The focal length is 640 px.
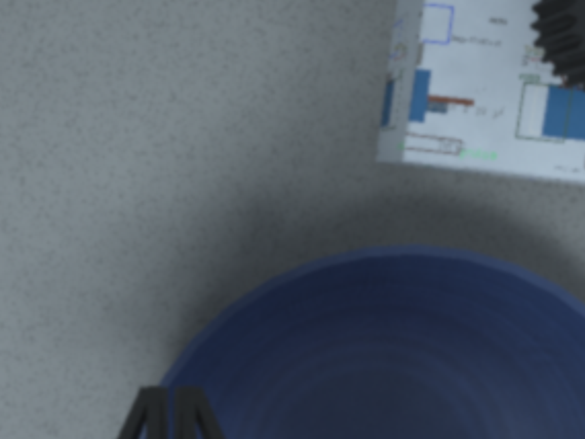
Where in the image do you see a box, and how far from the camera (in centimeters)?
(485, 37), 20.9 centimeters

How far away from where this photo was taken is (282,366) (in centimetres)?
23.3

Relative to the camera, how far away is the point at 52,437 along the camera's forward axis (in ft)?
0.748

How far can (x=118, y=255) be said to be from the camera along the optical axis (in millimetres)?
227

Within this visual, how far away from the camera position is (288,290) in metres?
0.207

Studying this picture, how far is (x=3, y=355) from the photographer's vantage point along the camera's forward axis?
8.76 inches

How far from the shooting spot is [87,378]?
0.749ft
